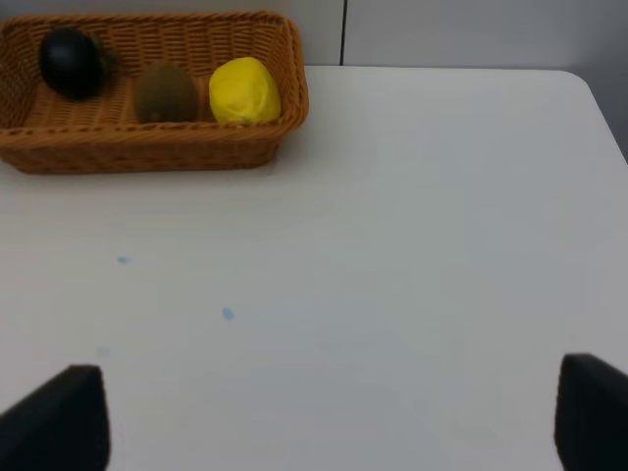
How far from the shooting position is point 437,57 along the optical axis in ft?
2.14

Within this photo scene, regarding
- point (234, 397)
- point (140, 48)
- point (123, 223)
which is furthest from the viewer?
point (140, 48)

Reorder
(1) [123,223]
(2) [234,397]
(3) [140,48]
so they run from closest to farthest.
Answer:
(2) [234,397] < (1) [123,223] < (3) [140,48]

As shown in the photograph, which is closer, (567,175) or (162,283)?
(162,283)

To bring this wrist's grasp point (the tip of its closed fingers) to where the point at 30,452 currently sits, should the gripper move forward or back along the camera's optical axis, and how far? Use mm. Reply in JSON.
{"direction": "back", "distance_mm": 29}

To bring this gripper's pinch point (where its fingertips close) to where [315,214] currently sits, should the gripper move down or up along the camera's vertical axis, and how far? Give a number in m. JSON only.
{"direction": "up", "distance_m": 0.053}

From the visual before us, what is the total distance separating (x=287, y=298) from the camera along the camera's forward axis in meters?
0.45

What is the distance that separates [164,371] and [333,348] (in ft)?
0.39

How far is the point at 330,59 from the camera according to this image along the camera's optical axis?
25.72 inches

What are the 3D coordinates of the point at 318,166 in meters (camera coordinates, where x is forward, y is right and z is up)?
(0.550, 0.004, 0.069)

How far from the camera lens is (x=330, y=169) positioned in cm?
54.8

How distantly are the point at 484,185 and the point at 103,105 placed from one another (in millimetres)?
377

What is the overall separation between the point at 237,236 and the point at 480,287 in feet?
0.65

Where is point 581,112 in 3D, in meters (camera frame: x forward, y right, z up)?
(0.618, 0.277, 0.132)

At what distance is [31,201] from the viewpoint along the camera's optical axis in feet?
1.66

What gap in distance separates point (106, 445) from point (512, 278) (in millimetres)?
406

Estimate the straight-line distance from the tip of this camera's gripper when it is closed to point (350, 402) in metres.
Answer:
0.29

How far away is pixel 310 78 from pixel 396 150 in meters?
0.14

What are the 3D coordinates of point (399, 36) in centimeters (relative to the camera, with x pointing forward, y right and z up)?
(63.2, 9.1, 21.6)

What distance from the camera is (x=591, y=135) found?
594 millimetres

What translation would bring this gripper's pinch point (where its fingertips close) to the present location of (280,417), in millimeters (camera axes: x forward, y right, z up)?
(270, -27, -86)

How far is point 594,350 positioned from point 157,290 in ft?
1.07

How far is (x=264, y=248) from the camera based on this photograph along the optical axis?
483 millimetres

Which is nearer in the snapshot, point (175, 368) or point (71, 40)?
point (175, 368)

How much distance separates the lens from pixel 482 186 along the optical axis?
540 mm

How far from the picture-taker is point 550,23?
622 mm
